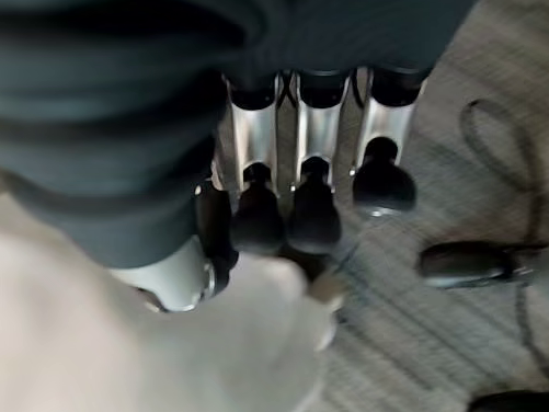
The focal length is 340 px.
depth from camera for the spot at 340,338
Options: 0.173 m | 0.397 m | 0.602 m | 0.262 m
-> 0.602 m
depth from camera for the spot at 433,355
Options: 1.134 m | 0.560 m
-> 0.560 m
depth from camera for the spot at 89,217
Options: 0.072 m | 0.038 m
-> 0.072 m
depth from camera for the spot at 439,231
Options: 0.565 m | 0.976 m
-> 0.565 m
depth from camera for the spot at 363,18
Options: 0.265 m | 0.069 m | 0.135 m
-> 0.069 m
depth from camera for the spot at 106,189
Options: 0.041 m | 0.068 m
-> 0.068 m
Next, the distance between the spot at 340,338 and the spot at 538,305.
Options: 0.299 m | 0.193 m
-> 0.299 m
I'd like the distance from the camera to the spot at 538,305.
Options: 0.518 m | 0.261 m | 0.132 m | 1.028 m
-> 0.518 m
